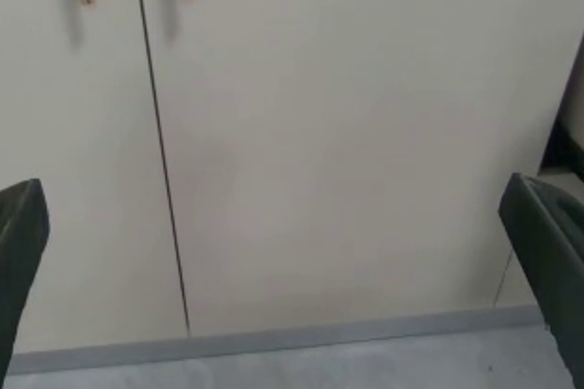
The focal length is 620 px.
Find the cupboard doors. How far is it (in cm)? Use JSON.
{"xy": [254, 87], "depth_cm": 57.4}
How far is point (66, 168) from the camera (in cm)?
61.0
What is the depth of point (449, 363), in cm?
86.9
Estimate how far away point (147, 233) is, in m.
0.674
